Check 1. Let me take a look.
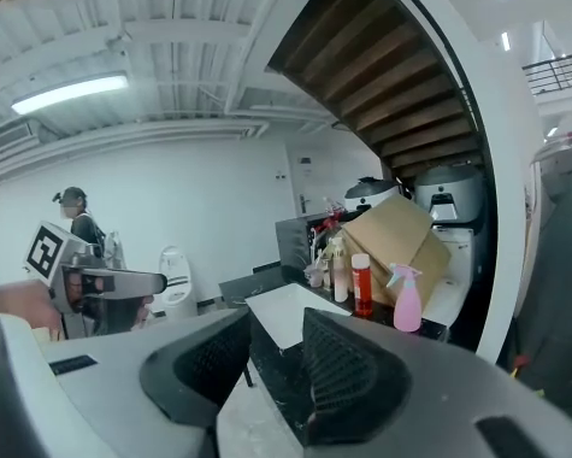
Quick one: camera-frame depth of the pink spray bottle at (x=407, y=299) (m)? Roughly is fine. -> 0.5
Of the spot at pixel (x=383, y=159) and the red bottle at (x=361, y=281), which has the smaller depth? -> red bottle at (x=361, y=281)
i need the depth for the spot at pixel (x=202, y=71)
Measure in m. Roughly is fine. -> 1.5
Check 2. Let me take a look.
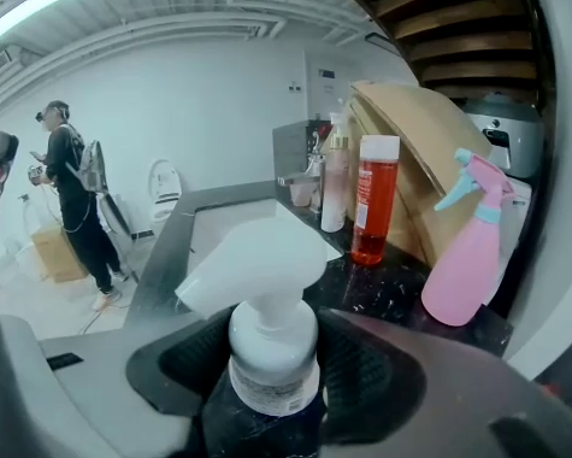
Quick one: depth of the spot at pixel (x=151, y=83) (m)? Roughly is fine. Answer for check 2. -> 1.5
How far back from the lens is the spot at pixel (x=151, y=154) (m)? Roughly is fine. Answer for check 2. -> 1.8
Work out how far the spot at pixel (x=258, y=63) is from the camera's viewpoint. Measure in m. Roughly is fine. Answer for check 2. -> 1.9
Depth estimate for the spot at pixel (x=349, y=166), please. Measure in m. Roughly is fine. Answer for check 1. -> 3.9
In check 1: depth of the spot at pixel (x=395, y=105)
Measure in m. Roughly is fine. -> 1.5
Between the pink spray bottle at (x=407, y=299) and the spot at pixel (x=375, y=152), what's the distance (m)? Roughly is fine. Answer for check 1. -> 2.4
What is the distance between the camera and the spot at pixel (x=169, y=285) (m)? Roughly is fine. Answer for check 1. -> 2.1
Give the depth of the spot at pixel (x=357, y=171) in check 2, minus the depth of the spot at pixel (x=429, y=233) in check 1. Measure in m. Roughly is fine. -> -0.4
